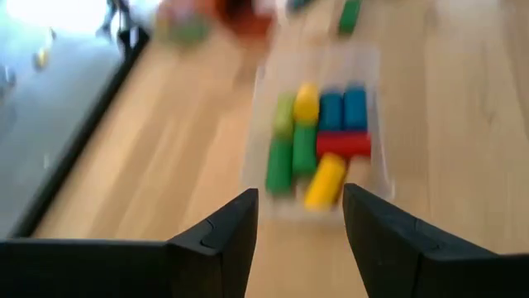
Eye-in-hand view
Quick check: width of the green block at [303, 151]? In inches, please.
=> 1.0 in.
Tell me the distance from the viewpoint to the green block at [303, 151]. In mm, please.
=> 312 mm.
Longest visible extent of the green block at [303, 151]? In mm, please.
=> 62 mm.
